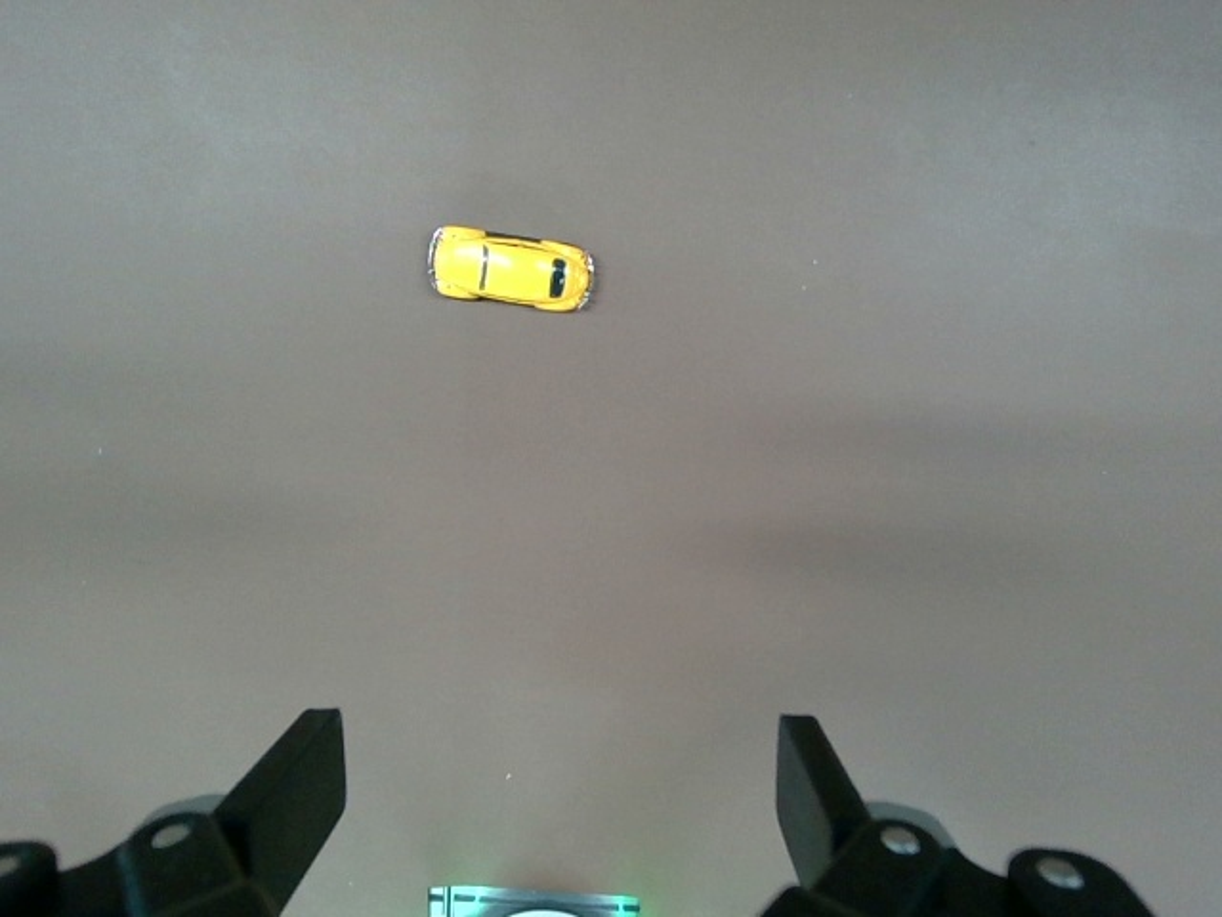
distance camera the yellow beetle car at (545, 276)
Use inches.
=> Around 19.4 in.
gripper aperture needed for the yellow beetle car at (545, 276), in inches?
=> 1.8 in or so.
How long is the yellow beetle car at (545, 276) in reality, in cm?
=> It's 11.2 cm long.
